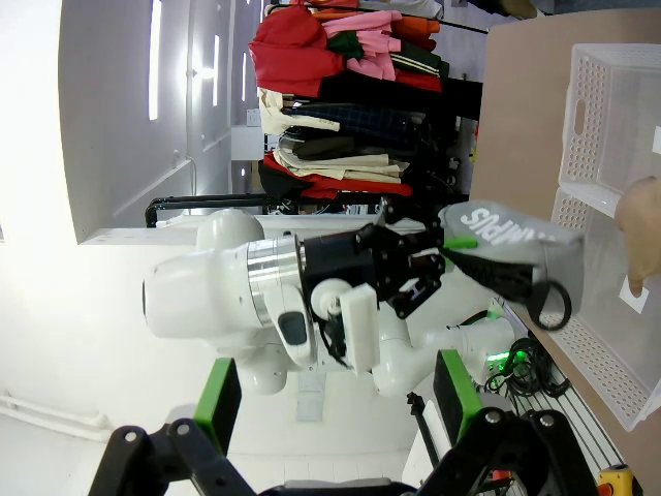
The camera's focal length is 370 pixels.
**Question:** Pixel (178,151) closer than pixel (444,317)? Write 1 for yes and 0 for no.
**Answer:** 0

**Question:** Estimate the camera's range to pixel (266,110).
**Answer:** 1.84 m.

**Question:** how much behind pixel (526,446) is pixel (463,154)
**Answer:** 2.85 m.

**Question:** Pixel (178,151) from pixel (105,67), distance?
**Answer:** 1.79 m.

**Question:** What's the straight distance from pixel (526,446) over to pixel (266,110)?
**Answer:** 1.96 m.

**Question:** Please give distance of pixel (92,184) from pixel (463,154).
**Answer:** 2.82 m.

